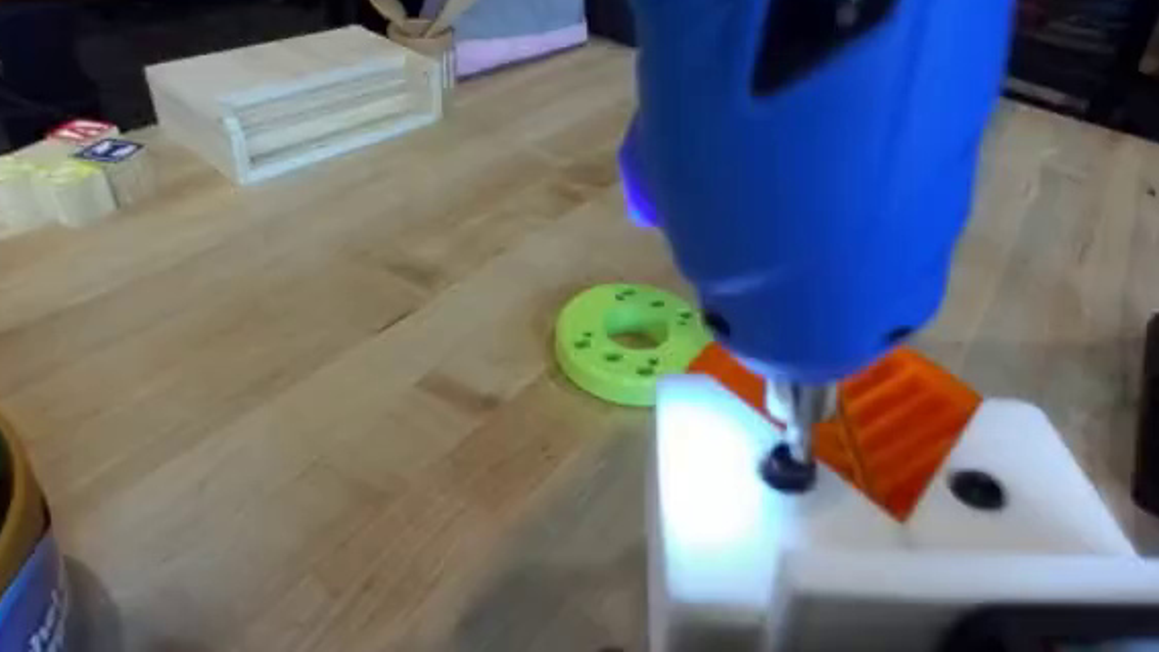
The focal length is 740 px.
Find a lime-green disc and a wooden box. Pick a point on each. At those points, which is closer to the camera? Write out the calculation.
Lime-green disc: pixel (630, 332), depth ~ 44.2 cm
Wooden box: pixel (270, 107), depth ~ 55.1 cm
Comparison: 44.2 < 55.1
Closer to the camera: lime-green disc
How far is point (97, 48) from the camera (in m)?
2.66
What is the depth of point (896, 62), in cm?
10.2
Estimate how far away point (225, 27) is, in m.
3.00
